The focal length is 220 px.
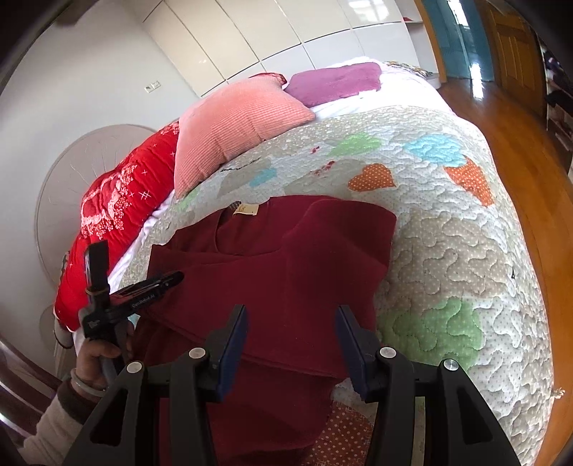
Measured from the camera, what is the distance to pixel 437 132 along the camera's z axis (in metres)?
0.26

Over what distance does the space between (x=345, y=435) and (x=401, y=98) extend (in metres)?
0.60

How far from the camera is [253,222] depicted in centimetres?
32.2

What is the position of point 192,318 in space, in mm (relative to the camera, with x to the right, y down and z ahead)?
(-113, 76, 238)

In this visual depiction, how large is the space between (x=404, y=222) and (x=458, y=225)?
59mm

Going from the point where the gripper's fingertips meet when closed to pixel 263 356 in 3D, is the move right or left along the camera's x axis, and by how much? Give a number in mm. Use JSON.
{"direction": "left", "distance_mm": 22}

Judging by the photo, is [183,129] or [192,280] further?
[183,129]

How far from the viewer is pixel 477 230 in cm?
15.7

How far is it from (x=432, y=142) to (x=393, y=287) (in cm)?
24.2

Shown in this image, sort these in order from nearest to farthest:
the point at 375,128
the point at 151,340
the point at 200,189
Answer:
the point at 151,340
the point at 375,128
the point at 200,189

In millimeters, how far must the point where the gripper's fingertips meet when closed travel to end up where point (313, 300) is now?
65

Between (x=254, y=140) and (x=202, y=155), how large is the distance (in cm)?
13.4

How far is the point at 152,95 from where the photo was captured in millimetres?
1359

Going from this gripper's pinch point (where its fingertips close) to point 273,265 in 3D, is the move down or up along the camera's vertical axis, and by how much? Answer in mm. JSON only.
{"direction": "up", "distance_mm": 25}

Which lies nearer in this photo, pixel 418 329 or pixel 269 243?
pixel 418 329

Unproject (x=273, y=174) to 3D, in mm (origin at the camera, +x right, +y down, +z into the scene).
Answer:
(-27, -146, 386)

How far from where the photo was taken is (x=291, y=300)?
19.9 centimetres

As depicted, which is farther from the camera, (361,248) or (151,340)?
(151,340)

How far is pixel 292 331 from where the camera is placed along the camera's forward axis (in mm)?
180

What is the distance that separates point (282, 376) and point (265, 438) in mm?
60

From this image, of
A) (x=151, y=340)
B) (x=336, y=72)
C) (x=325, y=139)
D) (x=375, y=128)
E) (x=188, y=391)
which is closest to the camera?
(x=188, y=391)

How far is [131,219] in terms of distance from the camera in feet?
1.91

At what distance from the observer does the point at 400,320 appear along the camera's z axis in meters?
0.16

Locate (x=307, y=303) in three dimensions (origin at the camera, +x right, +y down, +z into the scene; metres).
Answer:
(0.017, 0.043, 0.191)

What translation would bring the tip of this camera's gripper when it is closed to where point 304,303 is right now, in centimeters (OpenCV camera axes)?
(1.4, 0.7, 6.3)

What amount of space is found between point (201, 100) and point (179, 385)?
771 millimetres

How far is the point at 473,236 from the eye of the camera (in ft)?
0.51
